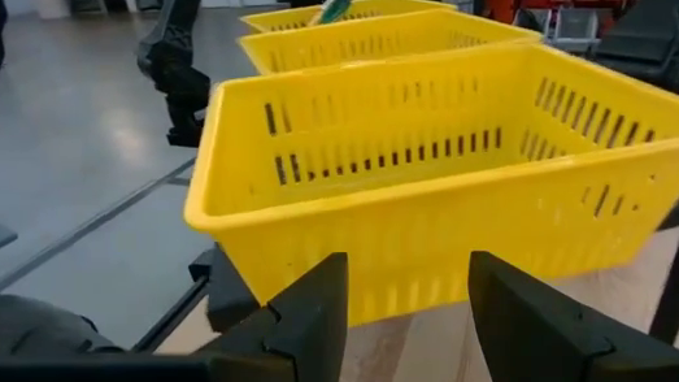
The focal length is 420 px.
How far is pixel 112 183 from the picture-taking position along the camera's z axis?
8.029 feet

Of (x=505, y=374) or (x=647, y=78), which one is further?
(x=647, y=78)

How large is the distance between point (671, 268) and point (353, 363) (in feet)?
0.68

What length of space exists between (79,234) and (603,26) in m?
2.54

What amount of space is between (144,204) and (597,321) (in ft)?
7.98

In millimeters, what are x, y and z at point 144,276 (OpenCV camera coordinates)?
(-784, 344, 1725)

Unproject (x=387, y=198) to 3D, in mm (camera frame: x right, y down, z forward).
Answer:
(13, 2, 110)

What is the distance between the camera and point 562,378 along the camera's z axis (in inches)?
2.39

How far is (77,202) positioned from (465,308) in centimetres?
248.2

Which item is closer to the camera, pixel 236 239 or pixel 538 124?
pixel 236 239

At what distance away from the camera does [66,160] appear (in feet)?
9.13

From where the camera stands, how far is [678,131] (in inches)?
5.22

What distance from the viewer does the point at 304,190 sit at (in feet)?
0.76

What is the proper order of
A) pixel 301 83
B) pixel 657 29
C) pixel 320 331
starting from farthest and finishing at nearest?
pixel 657 29, pixel 301 83, pixel 320 331

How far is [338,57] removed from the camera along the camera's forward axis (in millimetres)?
307

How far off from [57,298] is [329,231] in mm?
1942

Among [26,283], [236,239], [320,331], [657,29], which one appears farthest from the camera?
[26,283]

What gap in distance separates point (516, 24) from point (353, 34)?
1937 mm

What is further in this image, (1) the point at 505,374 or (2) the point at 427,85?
(2) the point at 427,85

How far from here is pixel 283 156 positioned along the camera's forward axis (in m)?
0.22

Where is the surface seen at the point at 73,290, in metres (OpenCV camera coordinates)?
(-1.052, 0.394, 1.703)

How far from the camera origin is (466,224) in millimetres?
122

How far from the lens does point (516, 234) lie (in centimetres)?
13.0
